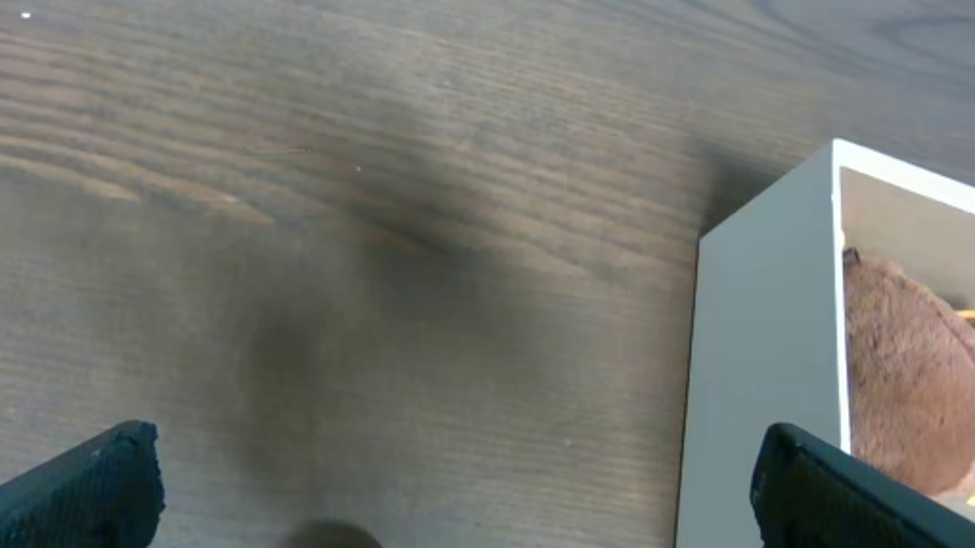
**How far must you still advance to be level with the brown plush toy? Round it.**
~13 centimeters

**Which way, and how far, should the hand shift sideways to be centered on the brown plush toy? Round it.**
right by 19 centimeters

